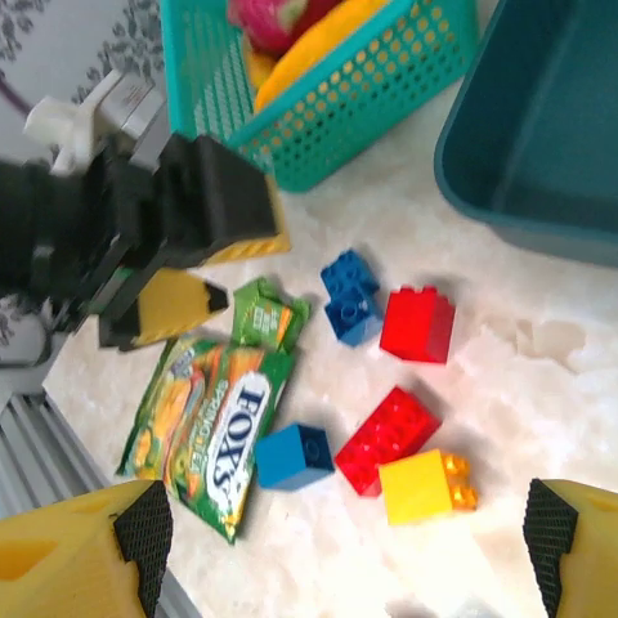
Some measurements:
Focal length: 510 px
(1) How far off are the gripper fingertips from the blue lego at pixel column 292, row 457?
a: 67.3 cm
b: 39.9 cm
c: 23.7 cm
Solution: c
